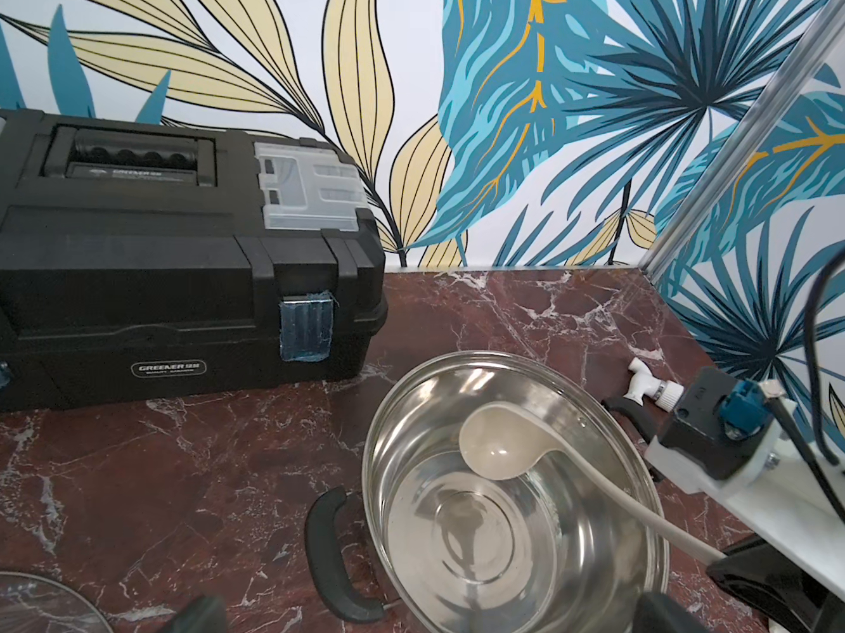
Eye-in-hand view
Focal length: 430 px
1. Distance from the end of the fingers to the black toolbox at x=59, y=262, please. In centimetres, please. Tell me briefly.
Approximately 35.0 cm.
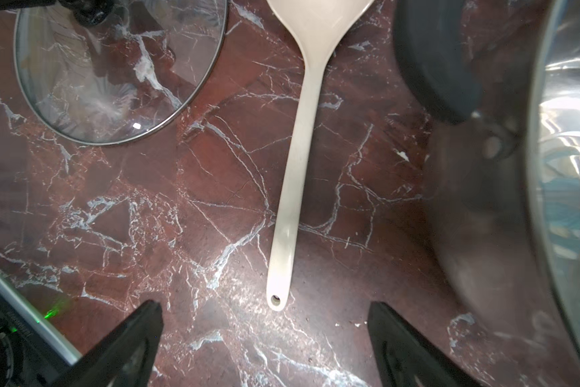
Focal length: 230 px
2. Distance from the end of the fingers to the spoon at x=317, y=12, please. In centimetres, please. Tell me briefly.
Approximately 20.7 cm.
